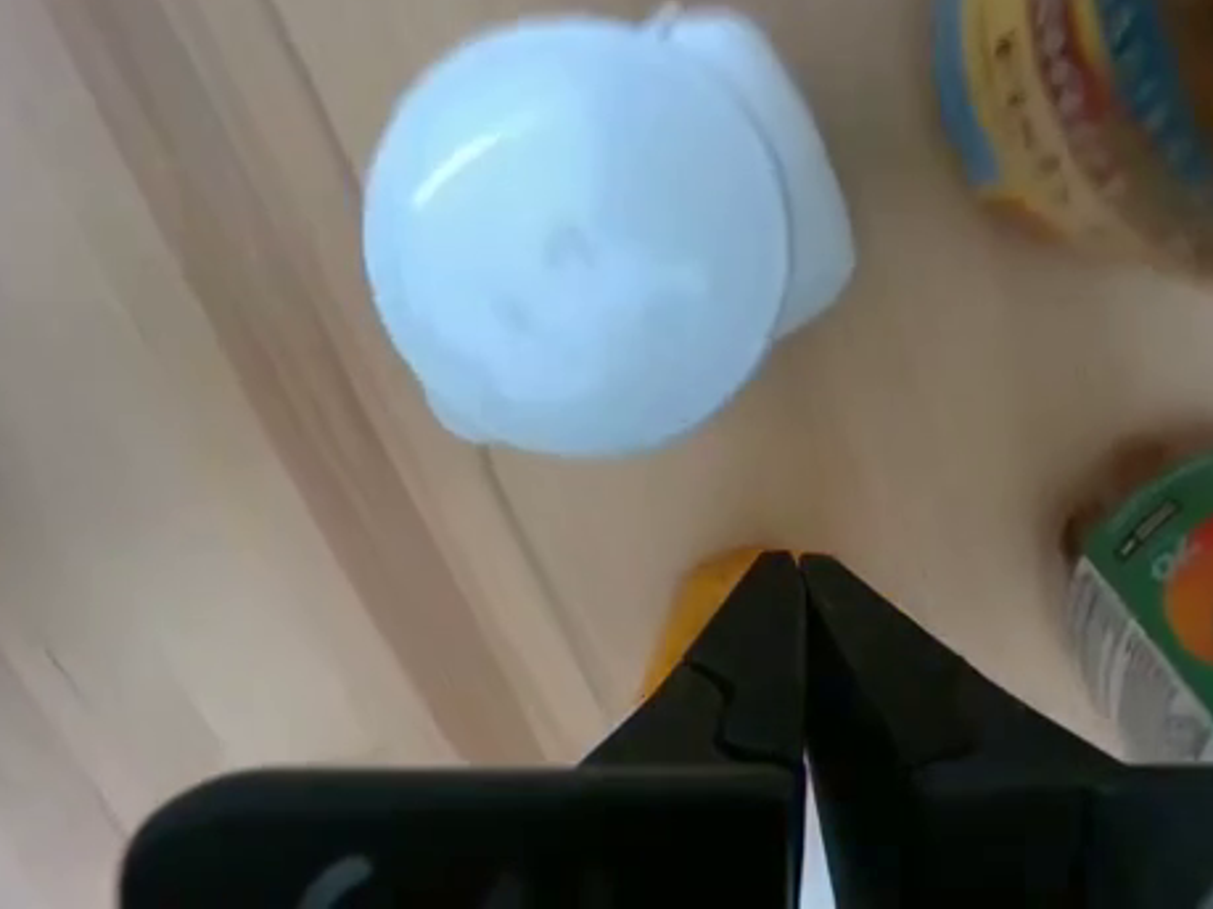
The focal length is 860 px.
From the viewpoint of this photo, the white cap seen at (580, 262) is 7.7 cm away.
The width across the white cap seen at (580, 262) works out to 3.8 cm.
